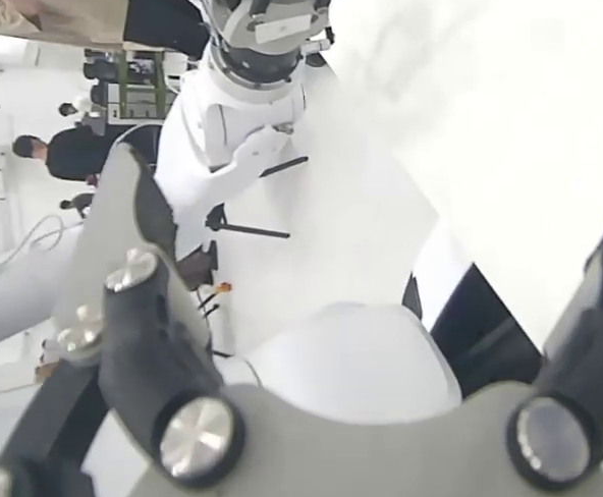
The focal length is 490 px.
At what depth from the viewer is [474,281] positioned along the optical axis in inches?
32.66

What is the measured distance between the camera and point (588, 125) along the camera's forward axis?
0.225 m

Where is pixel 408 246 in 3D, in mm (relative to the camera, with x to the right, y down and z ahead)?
(396, -14, 1619)

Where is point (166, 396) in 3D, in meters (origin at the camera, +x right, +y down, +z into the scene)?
(-0.018, 0.020, 0.079)

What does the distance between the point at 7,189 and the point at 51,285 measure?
5200 mm

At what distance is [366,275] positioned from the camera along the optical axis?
1.940m

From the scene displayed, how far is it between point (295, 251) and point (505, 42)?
235.6cm

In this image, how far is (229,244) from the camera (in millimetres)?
3899

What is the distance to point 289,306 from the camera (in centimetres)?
282.6

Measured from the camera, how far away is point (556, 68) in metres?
0.235

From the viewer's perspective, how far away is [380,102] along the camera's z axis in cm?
42.0

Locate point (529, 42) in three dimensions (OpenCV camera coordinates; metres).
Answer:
(0.145, -0.128, 0.249)

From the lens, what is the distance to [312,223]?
2344 millimetres

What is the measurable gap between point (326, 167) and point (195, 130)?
67.76 inches

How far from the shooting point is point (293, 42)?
0.997 feet

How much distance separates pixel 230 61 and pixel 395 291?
4.925ft
